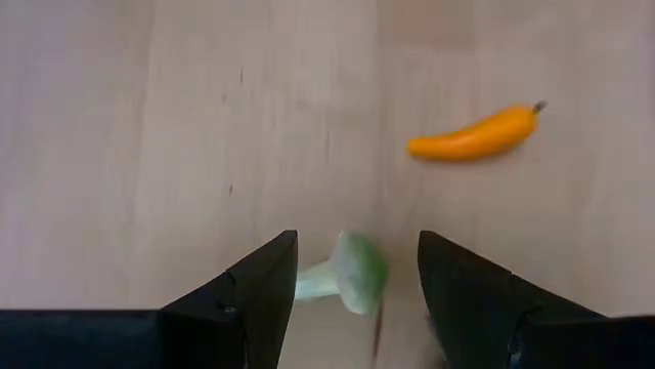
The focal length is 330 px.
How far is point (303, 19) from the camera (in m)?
0.142
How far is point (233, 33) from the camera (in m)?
0.138
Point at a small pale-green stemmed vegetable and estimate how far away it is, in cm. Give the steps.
Location: (352, 272)
Endpoints: (317, 264), (385, 279)
Size in the image = sqrt((385 - 317)**2 + (279 - 264)**2) = 70 px
Actual size ~ 2.6 cm
Distance = focal length * actual size / size in the image = 330 * 2.6 / 70 = 12.3 cm
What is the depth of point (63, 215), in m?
0.124
